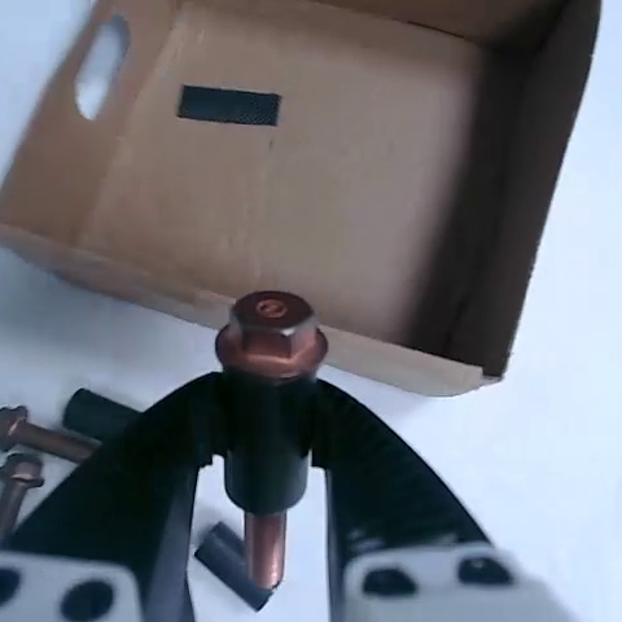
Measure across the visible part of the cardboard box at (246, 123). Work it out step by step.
True span ≈ 19.9 cm
Opposite edges: (57, 70), (549, 208)
Apparent span = √((549 − 57)² + (208 − 70)²) = 511 px
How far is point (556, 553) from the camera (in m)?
0.243
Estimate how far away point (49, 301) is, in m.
0.273
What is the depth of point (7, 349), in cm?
26.8
